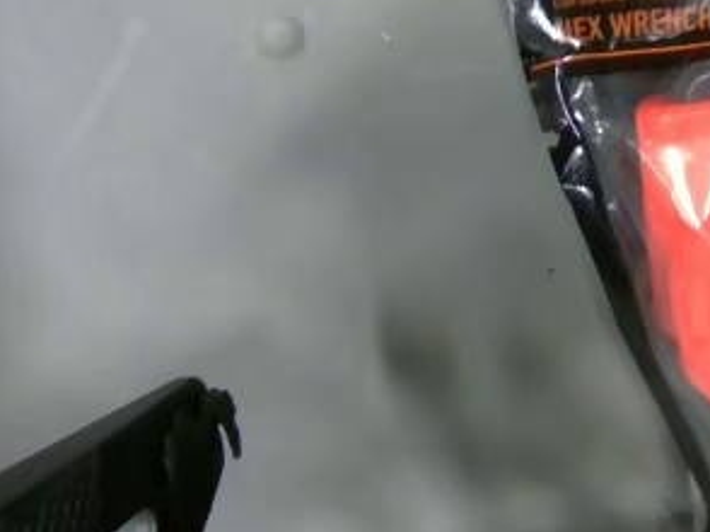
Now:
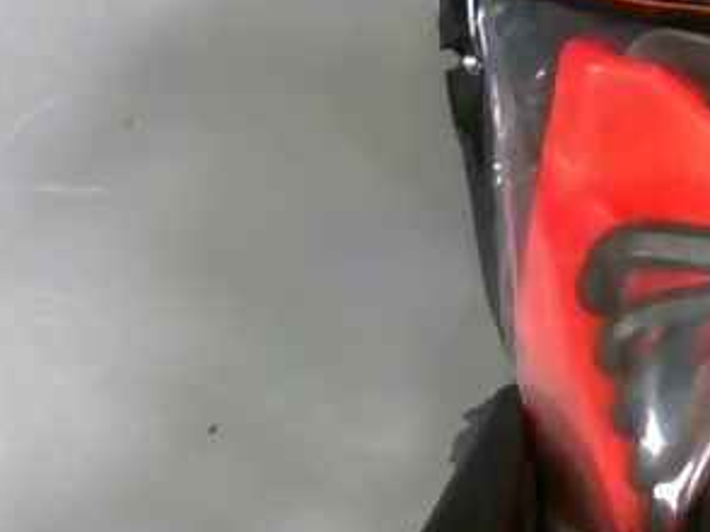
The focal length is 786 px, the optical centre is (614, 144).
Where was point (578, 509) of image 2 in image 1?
on the gripper
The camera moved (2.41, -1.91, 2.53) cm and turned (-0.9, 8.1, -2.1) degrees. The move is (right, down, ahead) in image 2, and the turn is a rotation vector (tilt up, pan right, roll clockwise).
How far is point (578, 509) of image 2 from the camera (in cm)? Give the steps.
In image 1: it moves with the camera, so can't triangulate
Depth by eye ≈ 6.5 cm
